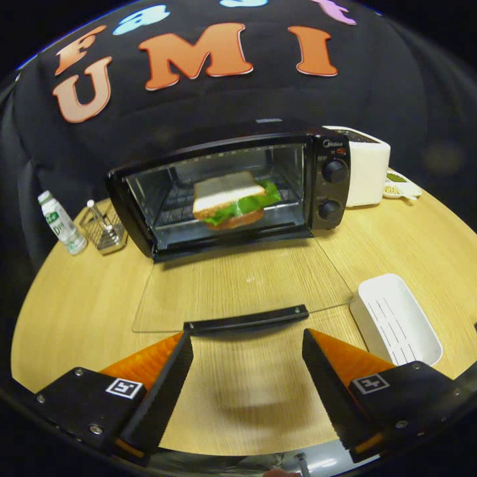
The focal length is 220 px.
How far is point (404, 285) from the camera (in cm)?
20.5
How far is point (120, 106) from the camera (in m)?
0.487
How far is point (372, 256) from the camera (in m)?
0.311
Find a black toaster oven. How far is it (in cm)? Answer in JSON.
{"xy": [261, 166], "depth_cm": 46.9}
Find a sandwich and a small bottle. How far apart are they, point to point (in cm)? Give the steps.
Sandwich: pixel (234, 196), depth ≈ 25.7 cm
Small bottle: pixel (58, 219), depth ≈ 34.2 cm
Offset in the image plane ≈ 39.2 cm
Depth offset = 34.2 − 25.7 = 8.5 cm
Total distance = √(offset in the image plane² + depth offset²) = √(39.2² + 8.5²) = 40.1 cm
